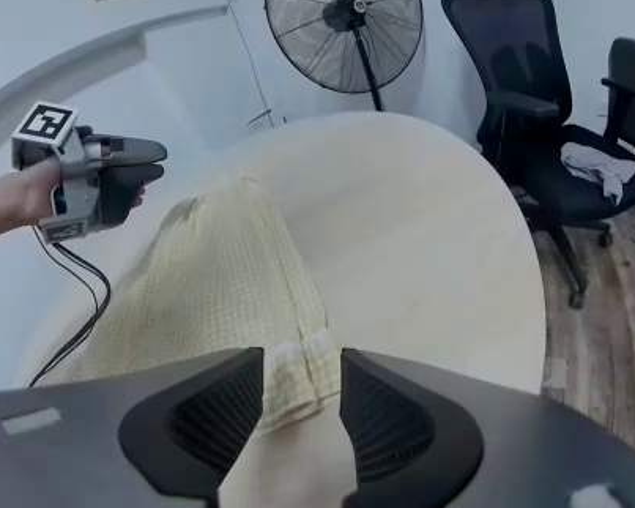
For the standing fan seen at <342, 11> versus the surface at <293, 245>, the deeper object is the standing fan seen at <342, 11>.
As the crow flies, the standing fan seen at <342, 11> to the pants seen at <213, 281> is 119 centimetres.
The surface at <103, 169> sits 21 centimetres from the camera.
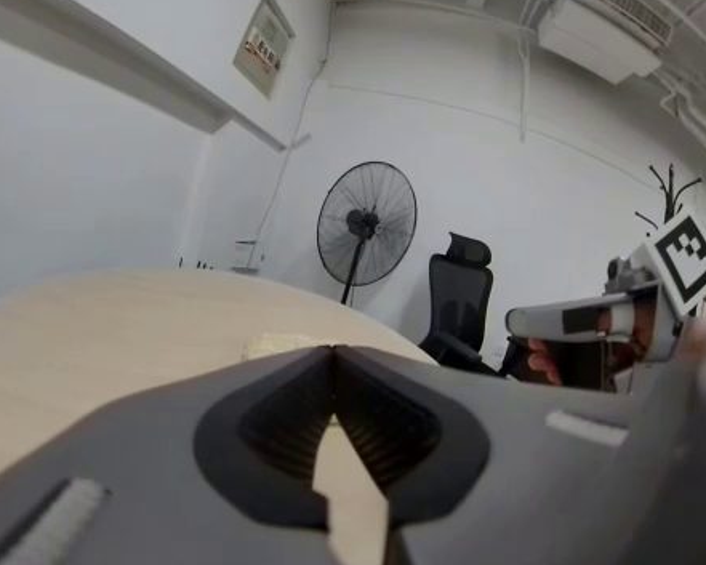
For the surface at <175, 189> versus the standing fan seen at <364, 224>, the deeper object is the standing fan seen at <364, 224>.
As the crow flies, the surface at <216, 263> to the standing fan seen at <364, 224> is 97 centimetres.
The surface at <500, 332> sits 179 centimetres from the camera.
